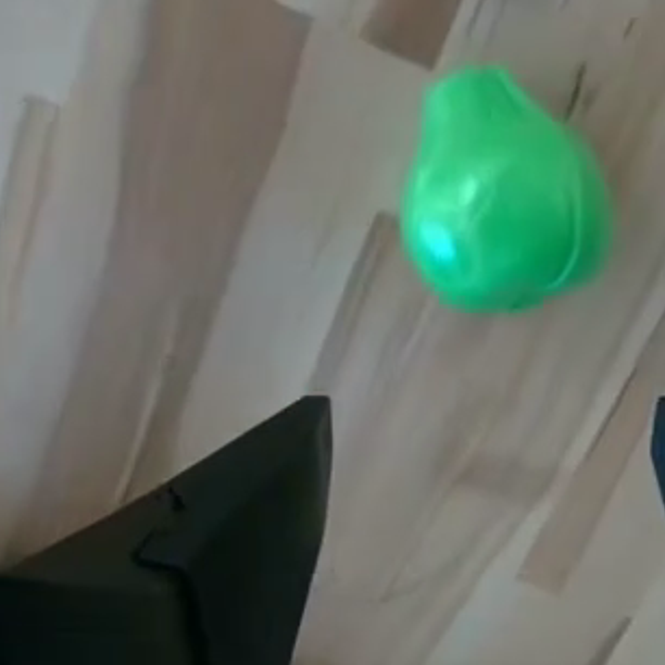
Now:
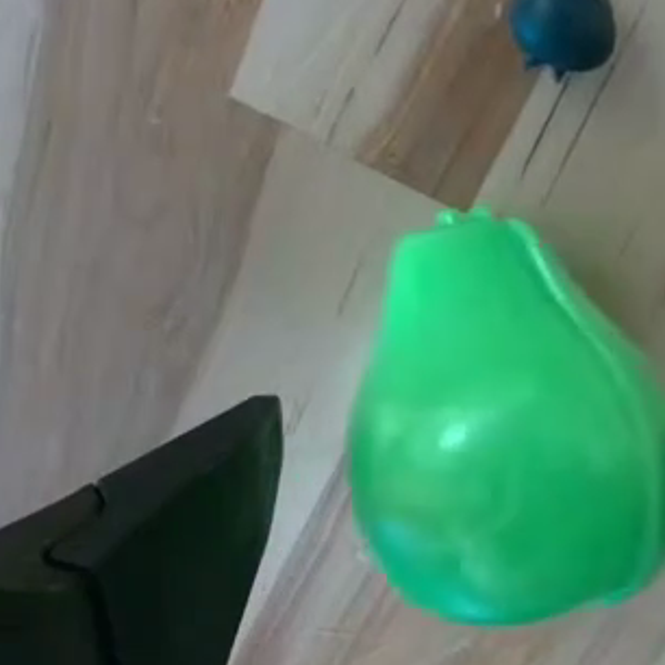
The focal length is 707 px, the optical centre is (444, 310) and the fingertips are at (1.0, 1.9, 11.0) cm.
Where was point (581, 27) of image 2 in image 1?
out of view
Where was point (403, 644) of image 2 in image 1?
[416, 399]
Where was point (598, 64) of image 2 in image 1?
out of view
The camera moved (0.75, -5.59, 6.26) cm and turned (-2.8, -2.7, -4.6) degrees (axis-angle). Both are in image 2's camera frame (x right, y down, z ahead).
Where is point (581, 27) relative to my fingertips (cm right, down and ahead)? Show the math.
In image 1: out of view, so can't triangulate
Depth by eye: about 9.8 cm
Right of the camera = (x - centre x) * depth / focal length = (581 - 444) * 9.8 / 707 = 1.9 cm
Down from the camera = (y - centre y) * depth / focal length = (27 - 310) * 9.8 / 707 = -3.9 cm
Offset = (right, down, depth) - fingertips = (1.9, -3.9, 9.8) - (1.0, 1.9, 11.0) = (0.9, -5.8, -1.2) cm
Would the fingertips close on that exact spot? no
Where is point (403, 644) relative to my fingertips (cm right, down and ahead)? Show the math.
In image 1: (416, 399)
Lens distortion: small
Without the rotation = (416, 399) rotated by (2.8, 2.7, 4.6) degrees = (444, 363)
Parallax in y = 363 - 644 = -281 px
Pixels from centre = 363 - 310 = 53 px
Depth = (focal length * move down - pixels from centre * move ahead) / parallax = (707 * (-5.59) - 53 * 6.26) / (-281) = (-3952.13 - 331.78) / (-281) = -4283.91 / (-281) = 15.2 cm
Right of the camera = (x - centre x) * depth / focal length = (403 - 444) * 15.2 / 707 = -0.9 cm
Down from the camera = (y - centre y) * depth / focal length = (644 - 310) * 15.2 / 707 = 7.2 cm
Offset = (right, down, depth) - fingertips = (-0.9, 7.2, 15.2) - (1.0, 1.9, 11.0) = (-1.9, 5.3, 4.2) cm
Would the fingertips close on that exact spot? no
